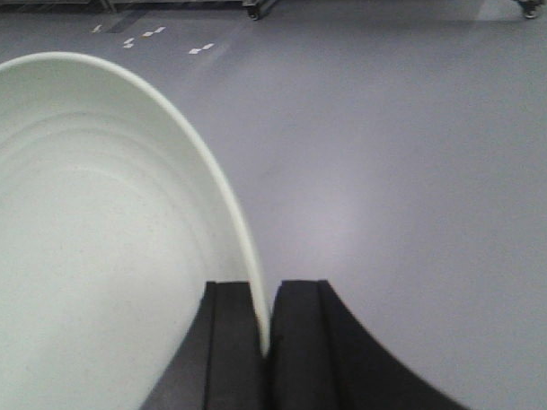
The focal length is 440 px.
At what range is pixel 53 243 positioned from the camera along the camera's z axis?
0.541 feet

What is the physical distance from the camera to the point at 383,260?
1206mm

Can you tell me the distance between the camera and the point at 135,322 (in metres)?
0.153

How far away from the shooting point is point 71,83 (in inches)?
5.93

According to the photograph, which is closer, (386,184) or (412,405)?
(412,405)

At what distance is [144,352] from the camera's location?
152 millimetres

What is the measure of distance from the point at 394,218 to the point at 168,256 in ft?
3.930

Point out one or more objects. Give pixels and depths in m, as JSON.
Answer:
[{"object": "green plate", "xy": [79, 261], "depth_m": 0.162}]

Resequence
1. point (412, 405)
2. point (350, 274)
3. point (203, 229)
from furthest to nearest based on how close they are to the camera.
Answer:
point (350, 274), point (203, 229), point (412, 405)

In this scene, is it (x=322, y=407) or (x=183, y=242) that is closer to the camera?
(x=322, y=407)

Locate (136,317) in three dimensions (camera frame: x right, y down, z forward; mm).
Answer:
(-47, 38, 153)

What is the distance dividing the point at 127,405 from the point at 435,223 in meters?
1.188

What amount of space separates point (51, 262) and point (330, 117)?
1.572m

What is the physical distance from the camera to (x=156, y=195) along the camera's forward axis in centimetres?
15.1

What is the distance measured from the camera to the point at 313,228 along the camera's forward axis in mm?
1353

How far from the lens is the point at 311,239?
1.334 meters

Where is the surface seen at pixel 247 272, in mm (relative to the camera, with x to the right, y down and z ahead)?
(-7, 18, 117)
